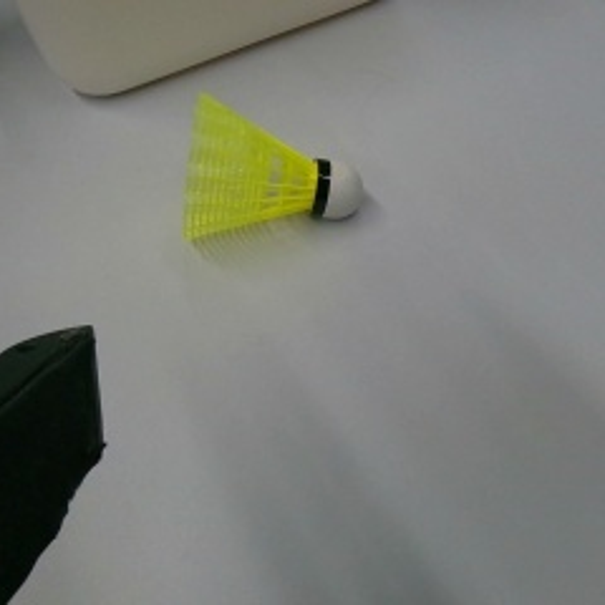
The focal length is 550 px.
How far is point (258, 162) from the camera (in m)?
0.240
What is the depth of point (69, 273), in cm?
25.5
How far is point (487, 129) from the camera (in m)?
0.296
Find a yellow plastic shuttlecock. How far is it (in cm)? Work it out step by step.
Position in the image: (255, 182)
Endpoints: (190, 166), (359, 176)
Apparent span = sqrt((359 - 190)^2 + (176 - 166)^2) = 169 px
True span ≈ 7.6 cm
Distance = focal length * true span / apparent span = 550 * 7.6 / 169 = 24.7 cm
